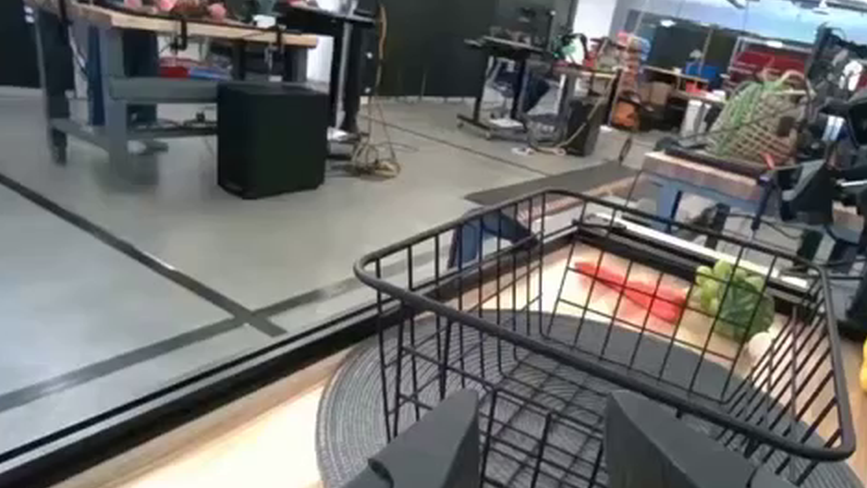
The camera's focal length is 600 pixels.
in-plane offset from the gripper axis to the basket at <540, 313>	Right 3 centimetres / down 13 centimetres.
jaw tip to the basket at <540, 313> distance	44 centimetres.
